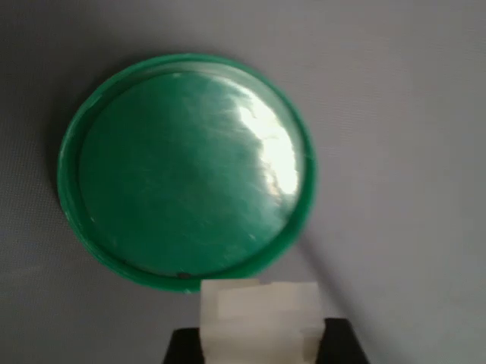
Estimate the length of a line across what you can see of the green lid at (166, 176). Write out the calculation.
Real span: about 8.8 cm
Edge pixels: (61, 206), (307, 136)
Span in pixels = sqrt((307 - 61)^2 + (206 - 136)^2) = 256 px
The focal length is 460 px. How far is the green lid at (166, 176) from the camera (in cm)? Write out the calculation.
Depth = focal length * real span / span in pixels = 460 * 8.8 / 256 = 15.8 cm
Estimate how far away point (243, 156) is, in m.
0.162
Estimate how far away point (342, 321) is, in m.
0.105
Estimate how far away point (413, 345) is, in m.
0.211
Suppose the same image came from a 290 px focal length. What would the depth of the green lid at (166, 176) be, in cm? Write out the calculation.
Depth = focal length * real span / span in pixels = 290 * 8.8 / 256 = 10.0 cm
